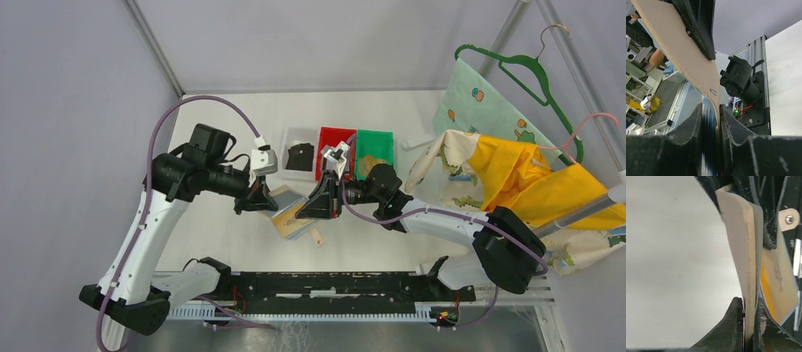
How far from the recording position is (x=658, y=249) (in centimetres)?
43.5

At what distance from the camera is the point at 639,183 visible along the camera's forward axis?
0.45 m

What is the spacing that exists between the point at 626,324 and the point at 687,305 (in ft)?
0.31

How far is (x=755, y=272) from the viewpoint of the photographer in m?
0.11

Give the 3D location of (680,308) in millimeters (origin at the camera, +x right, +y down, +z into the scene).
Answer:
(-53, 73, 422)

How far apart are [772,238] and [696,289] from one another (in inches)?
10.86

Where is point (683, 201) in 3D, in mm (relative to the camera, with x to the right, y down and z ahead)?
(-52, -107, 449)

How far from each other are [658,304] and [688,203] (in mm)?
179

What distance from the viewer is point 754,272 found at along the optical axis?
0.11 metres

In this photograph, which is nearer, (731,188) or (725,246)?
(731,188)

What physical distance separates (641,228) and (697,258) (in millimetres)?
104

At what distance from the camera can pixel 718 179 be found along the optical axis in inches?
6.41

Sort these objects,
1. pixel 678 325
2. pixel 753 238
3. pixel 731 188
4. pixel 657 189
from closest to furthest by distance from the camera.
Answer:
pixel 753 238 → pixel 731 188 → pixel 678 325 → pixel 657 189

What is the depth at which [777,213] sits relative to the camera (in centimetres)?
17.7

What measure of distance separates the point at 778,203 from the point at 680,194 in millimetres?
303

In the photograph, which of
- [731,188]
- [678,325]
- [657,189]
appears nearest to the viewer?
[731,188]

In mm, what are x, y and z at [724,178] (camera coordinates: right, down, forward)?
(8, -56, 167)

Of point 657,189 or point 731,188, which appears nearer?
point 731,188

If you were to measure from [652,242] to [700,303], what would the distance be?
0.13 m

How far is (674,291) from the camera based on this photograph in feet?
1.40

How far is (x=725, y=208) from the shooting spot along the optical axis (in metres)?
0.15

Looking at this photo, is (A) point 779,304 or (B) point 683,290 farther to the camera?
(B) point 683,290

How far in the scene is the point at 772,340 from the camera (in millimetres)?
82
